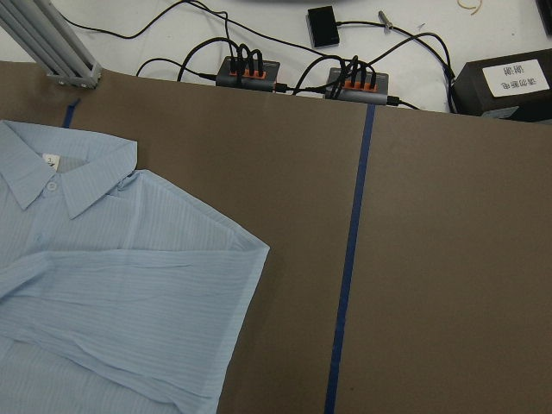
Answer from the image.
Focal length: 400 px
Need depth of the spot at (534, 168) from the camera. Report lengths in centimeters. ~48.1 centimetres.
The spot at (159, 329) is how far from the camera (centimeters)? ~45.0 centimetres.
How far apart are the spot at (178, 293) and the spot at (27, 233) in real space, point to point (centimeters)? ~21.2 centimetres.
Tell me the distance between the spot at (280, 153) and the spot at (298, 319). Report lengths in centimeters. ~20.5 centimetres.
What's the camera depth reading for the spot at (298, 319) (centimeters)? ~44.7 centimetres.
